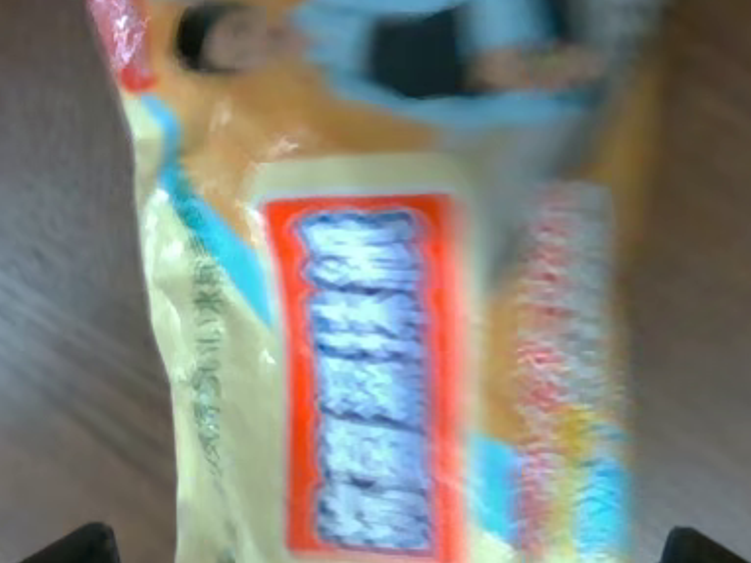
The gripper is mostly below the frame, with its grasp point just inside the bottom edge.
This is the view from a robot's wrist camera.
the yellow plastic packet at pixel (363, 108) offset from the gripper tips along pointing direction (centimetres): 5.7
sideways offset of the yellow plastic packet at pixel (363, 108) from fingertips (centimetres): left by 0.5
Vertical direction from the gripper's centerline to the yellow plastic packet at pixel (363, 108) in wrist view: up
